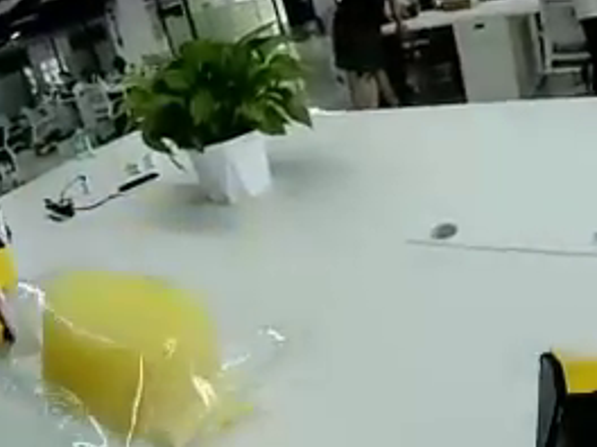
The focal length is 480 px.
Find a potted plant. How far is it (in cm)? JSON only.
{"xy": [220, 95], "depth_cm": 83.8}
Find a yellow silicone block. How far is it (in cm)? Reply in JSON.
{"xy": [130, 342], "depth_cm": 16.6}
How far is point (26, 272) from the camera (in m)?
0.89
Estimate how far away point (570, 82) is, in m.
2.87
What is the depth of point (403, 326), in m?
0.45
